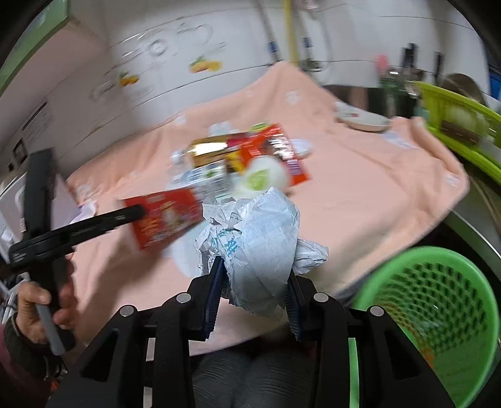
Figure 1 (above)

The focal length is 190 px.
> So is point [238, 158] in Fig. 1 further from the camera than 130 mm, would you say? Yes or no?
Yes.
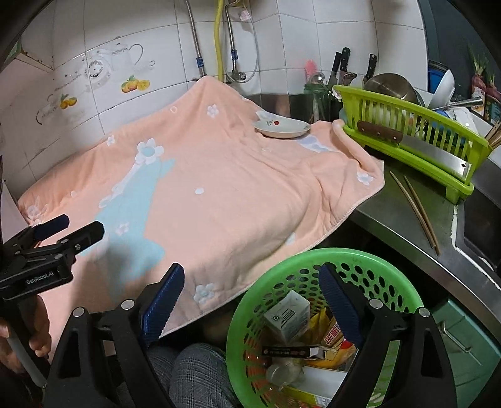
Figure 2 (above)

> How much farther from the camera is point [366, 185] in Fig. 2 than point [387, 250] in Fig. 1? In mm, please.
74
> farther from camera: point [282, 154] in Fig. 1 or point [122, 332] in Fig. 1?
point [282, 154] in Fig. 1
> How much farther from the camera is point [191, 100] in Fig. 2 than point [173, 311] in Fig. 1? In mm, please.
475
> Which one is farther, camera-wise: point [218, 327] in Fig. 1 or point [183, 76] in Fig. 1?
point [183, 76] in Fig. 1
